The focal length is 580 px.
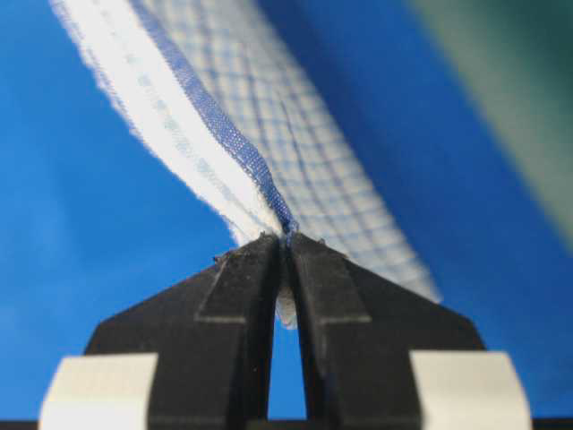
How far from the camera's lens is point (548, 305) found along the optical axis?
1.255 ft

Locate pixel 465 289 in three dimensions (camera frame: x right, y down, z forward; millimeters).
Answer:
(119, 44, 380)

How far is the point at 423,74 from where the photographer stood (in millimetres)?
428

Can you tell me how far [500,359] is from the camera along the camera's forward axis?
0.244ft

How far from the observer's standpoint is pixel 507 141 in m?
0.412

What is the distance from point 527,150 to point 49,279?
0.328 m

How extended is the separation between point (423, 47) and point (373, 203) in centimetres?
13.3

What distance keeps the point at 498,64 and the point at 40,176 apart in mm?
326

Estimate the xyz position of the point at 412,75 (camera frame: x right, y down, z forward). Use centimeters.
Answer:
(9.5, -10.8, 42.6)

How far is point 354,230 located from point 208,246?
9.6 centimetres

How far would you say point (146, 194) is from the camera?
38.2cm

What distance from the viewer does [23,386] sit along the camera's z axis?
1.096ft

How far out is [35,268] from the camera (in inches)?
14.07

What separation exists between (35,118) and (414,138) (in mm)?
259

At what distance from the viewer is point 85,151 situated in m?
0.386

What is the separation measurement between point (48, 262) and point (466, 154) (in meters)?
0.288

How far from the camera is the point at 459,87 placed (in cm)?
42.7

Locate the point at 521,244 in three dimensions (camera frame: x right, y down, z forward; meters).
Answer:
(0.161, 0.014, 0.393)
